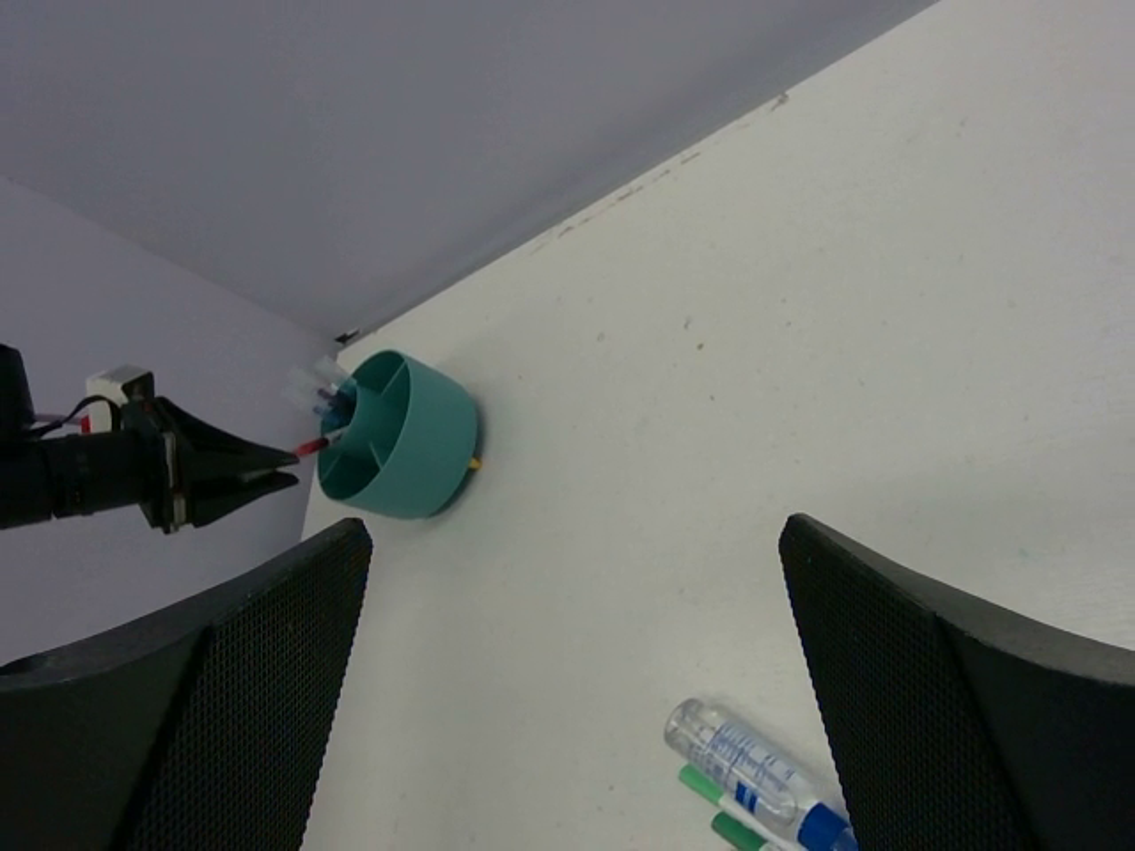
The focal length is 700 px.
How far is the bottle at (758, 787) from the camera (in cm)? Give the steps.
Physical span ≈ 3.3 cm
Edge pixels: (742, 805), (785, 759)
Span in the image = √((785 - 742)² + (805 - 759)²) = 63 px
Distance = focal length · physical span / span in the image = 700 · 3.3 / 63 = 36.7 cm
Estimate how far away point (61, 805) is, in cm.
6.3
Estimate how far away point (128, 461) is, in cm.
49.1
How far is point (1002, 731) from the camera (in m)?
0.074
